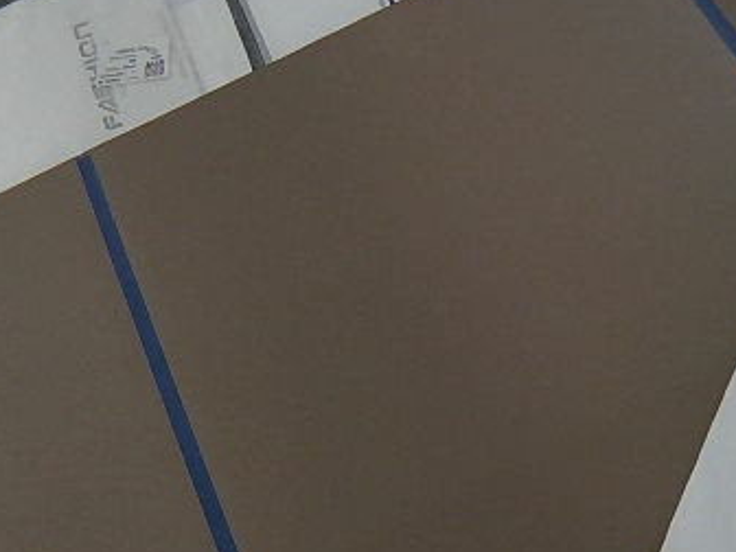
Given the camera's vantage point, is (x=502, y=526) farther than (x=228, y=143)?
No

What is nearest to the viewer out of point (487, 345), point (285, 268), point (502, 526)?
point (502, 526)

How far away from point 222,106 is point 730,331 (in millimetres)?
355

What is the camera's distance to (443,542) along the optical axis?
0.533 m

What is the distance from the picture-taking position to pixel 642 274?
570 mm

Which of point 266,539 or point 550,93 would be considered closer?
point 266,539

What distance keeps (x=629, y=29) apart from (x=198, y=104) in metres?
0.284

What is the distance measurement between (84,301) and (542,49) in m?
0.326

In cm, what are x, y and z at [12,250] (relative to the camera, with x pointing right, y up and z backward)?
(-22.3, 1.5, -67.4)

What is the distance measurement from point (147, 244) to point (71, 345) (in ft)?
0.250

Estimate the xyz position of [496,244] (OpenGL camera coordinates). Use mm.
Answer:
(76, 19, -599)

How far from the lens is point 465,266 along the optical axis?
59.8 centimetres

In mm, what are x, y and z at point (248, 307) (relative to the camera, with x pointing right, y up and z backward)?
(-70, -19, -619)

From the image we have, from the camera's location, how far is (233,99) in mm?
686

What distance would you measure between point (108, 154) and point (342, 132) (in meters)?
0.156

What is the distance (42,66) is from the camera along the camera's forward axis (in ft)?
2.855

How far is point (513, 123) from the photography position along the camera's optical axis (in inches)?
24.90

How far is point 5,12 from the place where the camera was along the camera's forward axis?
90.5 cm

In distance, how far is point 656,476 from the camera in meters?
0.522

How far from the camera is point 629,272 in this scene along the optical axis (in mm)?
573

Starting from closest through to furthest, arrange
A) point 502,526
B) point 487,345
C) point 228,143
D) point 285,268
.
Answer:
point 502,526 < point 487,345 < point 285,268 < point 228,143

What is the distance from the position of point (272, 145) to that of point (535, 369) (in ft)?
0.748

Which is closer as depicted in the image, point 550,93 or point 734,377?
point 734,377
